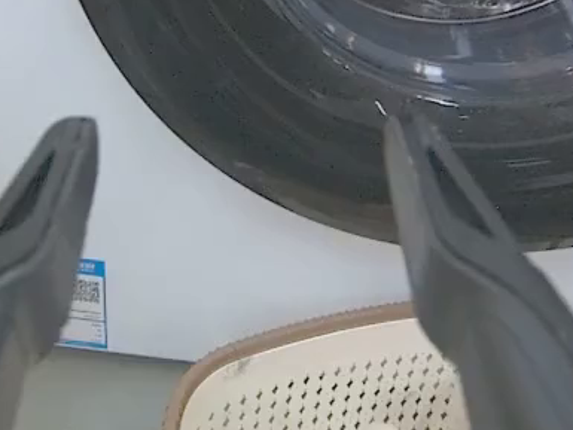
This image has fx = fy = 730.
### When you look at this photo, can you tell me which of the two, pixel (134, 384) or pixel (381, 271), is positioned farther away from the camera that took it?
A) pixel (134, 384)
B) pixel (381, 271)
A

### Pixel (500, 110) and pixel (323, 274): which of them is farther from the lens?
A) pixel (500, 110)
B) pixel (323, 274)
B

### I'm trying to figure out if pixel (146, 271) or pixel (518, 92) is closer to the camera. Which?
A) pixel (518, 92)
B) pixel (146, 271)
A

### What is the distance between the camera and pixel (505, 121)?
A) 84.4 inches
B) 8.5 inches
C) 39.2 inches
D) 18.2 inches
D

